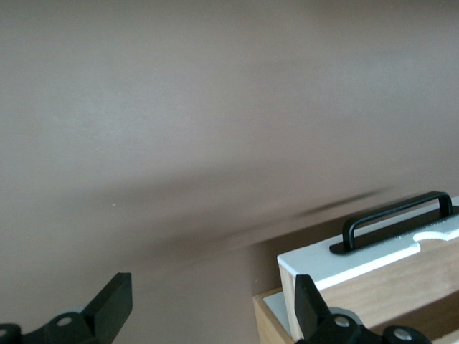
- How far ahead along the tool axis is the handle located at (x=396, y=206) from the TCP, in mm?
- 185 mm
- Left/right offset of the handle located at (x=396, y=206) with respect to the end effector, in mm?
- 217 mm to the right
